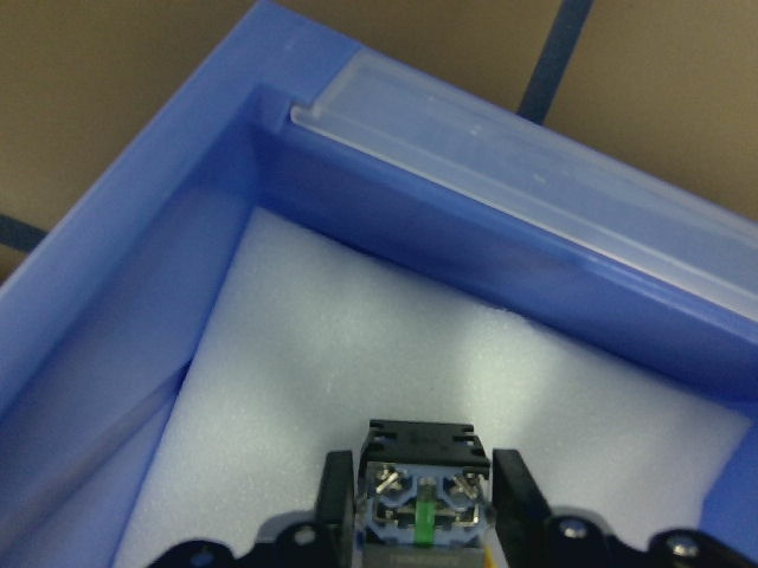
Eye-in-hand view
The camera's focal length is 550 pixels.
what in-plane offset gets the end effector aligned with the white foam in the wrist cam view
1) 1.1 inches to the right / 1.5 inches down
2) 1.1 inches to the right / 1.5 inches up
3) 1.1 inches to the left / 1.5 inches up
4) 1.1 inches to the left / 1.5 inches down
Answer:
3
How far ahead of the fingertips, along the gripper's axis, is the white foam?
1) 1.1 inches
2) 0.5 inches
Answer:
2
